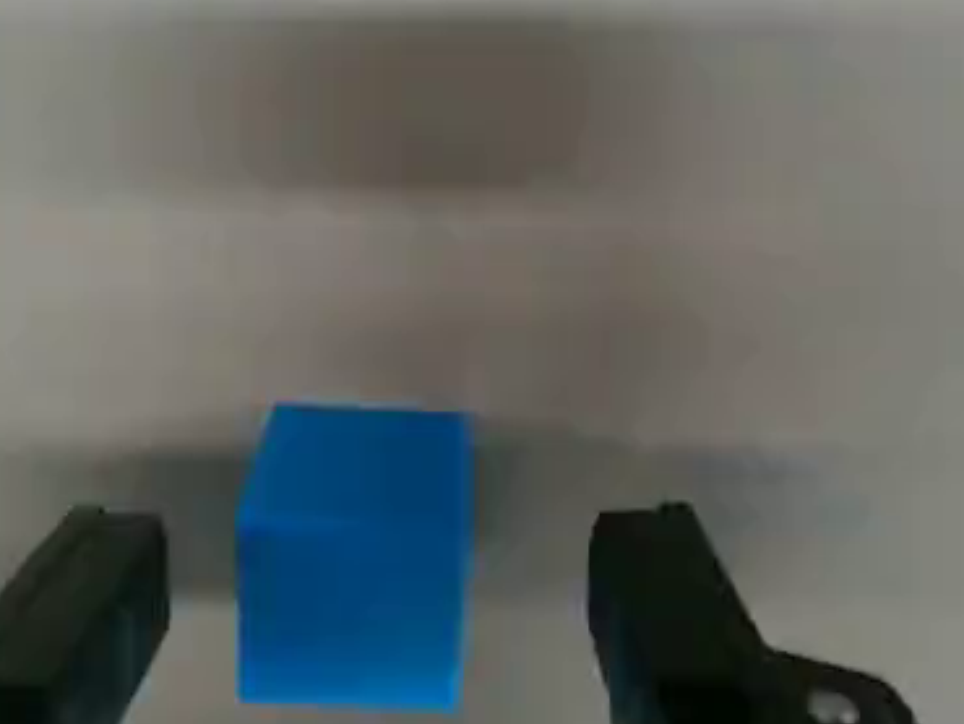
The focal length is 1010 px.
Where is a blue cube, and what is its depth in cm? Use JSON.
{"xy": [358, 556], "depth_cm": 14.4}
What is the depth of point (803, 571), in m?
0.188
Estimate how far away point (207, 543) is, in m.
0.185
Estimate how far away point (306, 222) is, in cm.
16.8
